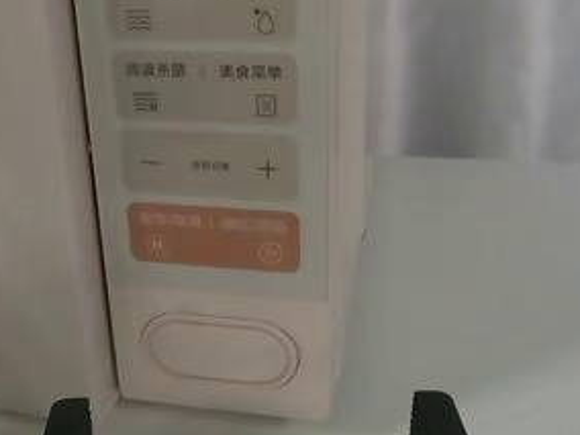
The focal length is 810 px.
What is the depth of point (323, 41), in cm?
23.6
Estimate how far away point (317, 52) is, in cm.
23.8
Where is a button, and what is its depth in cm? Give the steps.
Location: (211, 350)
Edges: (144, 342), (297, 358)
Size in pixels = √((297 − 144)² + (358 − 342)²) = 154 px
Physical size ≈ 5.6 cm
Depth = focal length × physical size / size in pixels = 810 × 5.6 / 154 = 29.5 cm
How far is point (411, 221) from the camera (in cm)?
45.4
